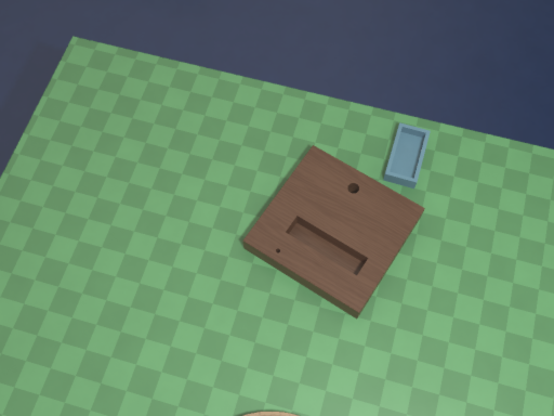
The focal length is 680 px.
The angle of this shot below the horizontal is 65°.
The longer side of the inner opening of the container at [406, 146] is 7.1 centimetres.
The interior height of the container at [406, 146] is 1.3 centimetres.
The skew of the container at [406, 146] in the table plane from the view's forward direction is 18°.
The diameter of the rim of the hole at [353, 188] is 1.5 centimetres.
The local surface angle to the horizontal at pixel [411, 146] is 0°.
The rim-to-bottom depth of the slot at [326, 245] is 2.2 centimetres.
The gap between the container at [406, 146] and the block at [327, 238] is 1.9 centimetres.
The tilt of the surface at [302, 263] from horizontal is 0°.
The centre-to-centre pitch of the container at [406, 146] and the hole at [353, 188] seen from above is 9.4 centimetres.
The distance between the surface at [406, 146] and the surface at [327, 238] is 17.4 centimetres.
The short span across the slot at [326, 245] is 2.7 centimetres.
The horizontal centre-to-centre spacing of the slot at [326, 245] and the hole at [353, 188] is 8.5 centimetres.
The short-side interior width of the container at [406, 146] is 3.2 centimetres.
